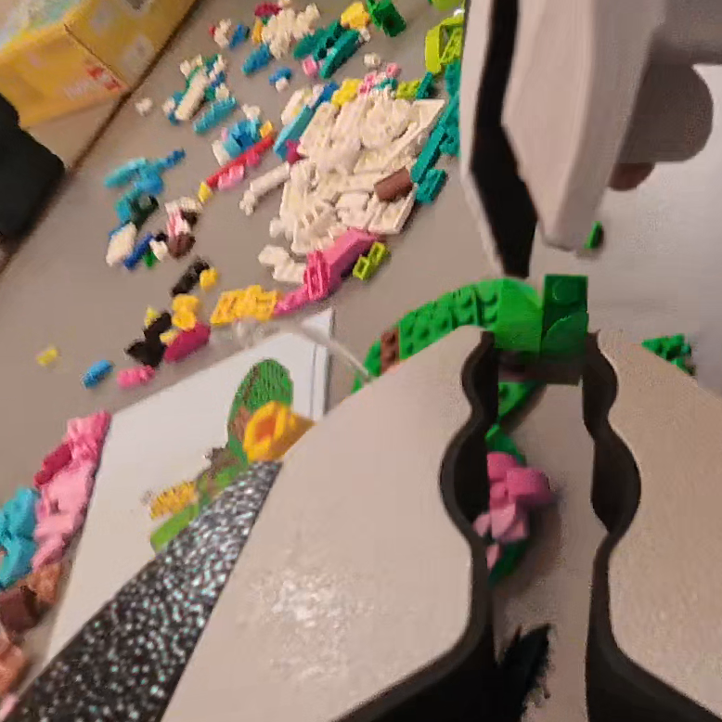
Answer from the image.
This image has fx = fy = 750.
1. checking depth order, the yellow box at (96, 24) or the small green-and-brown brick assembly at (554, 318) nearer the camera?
The small green-and-brown brick assembly.
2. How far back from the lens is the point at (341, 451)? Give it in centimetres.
About 9.9 centimetres.
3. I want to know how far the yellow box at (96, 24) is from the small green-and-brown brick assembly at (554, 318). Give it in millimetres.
Straight line: 612 millimetres.
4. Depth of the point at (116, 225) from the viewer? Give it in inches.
That's 20.5 inches.
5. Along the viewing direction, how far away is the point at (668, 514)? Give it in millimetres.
The depth is 80 millimetres.
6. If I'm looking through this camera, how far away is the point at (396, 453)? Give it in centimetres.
It's about 9.7 centimetres away.
